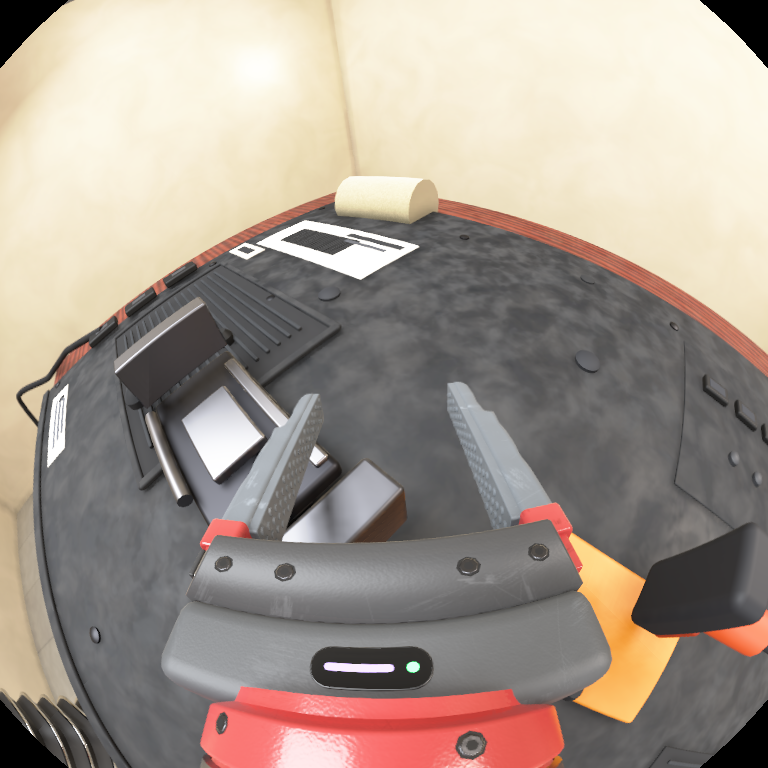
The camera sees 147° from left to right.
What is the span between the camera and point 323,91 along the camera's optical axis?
1.372 metres

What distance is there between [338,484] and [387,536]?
0.055m

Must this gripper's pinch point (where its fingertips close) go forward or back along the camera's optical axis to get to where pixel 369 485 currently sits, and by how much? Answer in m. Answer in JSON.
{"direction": "back", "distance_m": 0.030}

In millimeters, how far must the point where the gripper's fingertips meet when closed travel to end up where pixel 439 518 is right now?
115

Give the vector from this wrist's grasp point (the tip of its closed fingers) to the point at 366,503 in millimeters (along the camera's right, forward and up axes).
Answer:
(-8, -36, -46)

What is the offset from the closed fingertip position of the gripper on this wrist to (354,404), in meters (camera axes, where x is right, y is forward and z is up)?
(-0.029, 0.128, -0.010)

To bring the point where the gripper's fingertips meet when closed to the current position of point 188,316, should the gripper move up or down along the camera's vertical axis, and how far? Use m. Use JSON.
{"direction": "up", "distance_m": 0.077}

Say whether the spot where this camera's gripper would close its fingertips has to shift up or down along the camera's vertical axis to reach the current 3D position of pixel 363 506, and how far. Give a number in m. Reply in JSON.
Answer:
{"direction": "down", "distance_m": 0.047}

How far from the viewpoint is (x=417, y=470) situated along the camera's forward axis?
0.244 meters

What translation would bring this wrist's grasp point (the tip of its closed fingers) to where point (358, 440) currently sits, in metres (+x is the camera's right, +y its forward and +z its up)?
(-0.023, 0.101, -0.041)

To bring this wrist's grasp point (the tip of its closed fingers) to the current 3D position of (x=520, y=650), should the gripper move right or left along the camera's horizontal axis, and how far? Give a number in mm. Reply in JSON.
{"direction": "right", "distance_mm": 21}

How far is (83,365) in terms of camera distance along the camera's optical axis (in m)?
0.429

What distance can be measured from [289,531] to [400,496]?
0.056 metres

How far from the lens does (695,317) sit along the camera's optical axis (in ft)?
1.262

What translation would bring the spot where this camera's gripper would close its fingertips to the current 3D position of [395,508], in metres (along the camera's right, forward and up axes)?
(0.006, -0.027, -0.052)

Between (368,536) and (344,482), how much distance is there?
3.0cm

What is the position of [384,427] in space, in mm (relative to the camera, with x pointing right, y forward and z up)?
(0, 275, -40)

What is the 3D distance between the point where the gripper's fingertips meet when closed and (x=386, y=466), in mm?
102

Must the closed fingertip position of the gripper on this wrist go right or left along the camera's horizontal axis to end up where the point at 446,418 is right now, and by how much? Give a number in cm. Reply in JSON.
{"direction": "right", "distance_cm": 5.8}

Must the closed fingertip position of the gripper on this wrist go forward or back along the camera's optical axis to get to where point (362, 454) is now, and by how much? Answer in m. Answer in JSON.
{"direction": "forward", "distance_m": 0.091}
